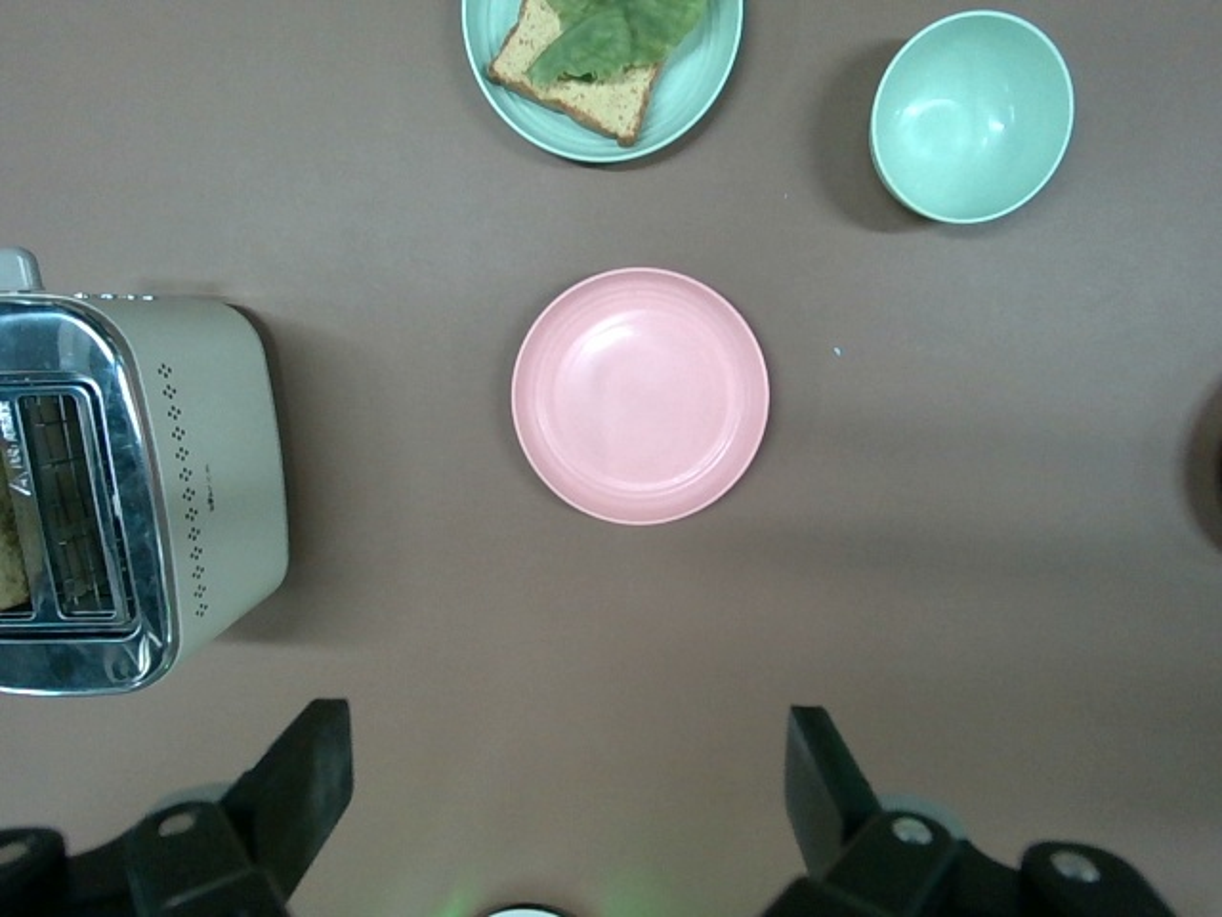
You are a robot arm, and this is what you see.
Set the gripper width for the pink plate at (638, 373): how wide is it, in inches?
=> ~7.8 in
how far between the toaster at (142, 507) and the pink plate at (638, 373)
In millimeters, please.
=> ~349 mm
